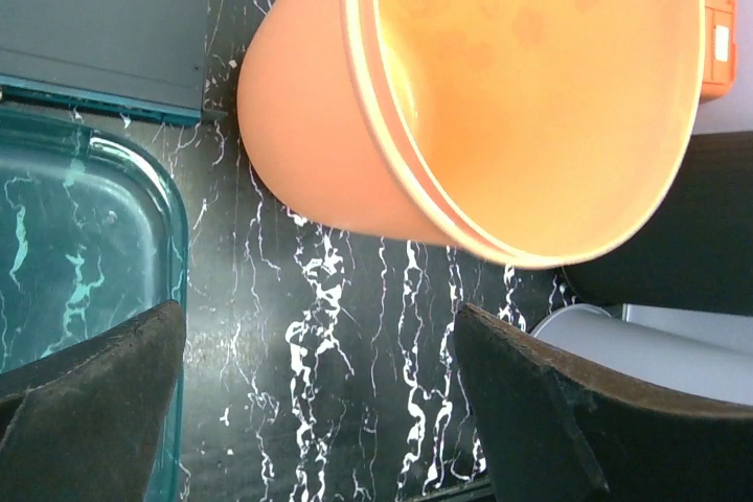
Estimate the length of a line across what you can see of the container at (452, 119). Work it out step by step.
True size ≈ 29.6 cm
Edge pixels: (242, 133), (688, 133)
Size in pixels = 688 - 242 = 446 px
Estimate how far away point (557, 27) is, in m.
0.328
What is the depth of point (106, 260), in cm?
35.6
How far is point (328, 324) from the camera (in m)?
0.451
